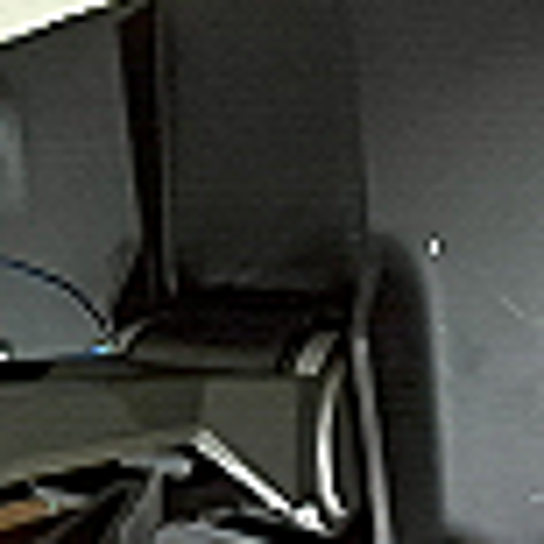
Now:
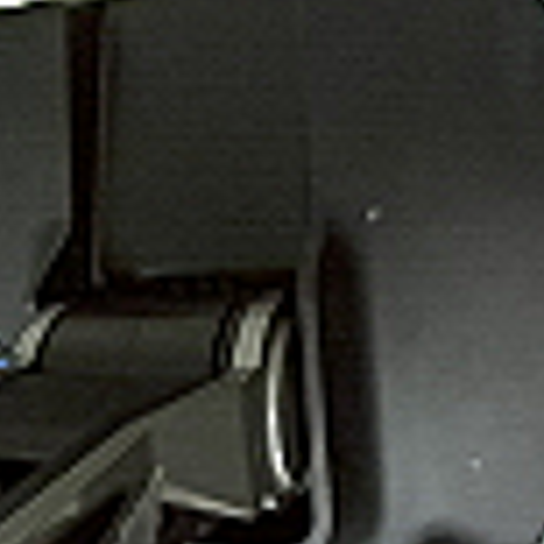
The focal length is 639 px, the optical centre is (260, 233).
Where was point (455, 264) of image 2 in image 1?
[521, 303]
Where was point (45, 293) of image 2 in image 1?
[122, 310]
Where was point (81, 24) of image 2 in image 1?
[134, 36]
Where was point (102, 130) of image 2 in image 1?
[164, 141]
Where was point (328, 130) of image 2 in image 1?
[383, 160]
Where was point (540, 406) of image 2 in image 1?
out of view
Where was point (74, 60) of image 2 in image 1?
[129, 74]
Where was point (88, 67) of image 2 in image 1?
[144, 78]
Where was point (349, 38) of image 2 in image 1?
[403, 60]
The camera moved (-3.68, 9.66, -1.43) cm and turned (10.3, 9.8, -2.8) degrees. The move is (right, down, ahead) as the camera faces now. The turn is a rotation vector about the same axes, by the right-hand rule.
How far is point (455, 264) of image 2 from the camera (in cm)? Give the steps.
Match in image 1: (521, 303)
Lens distortion: small
Without the rotation = (521, 303) rotated by (-10.3, -9.8, 2.8) degrees = (401, 426)
Parallax in y = 426 - 264 = 162 px
Pixels from centre = 426 - 233 = 193 px
Depth = (focal length × move down - pixels from centre × move ahead) / parallax = (639 × 9.66 - 193 × (-1.43)) / 162 = (6172.74 - (-275.99)) / 162 = 6448.73 / 162 = 39.8 cm
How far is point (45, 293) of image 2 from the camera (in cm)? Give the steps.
Match in image 1: (122, 310)
Lens distortion: small
Without the rotation = (122, 310) rotated by (-10.3, -9.8, 2.8) degrees = (-13, 428)
Parallax in y = 428 - 293 = 135 px
Pixels from centre = 428 - 233 = 195 px
Depth = (focal length × move down - pixels from centre × move ahead) / parallax = (639 × 9.66 - 195 × (-1.43)) / 135 = (6172.74 - (-278.85)) / 135 = 6451.59 / 135 = 47.8 cm
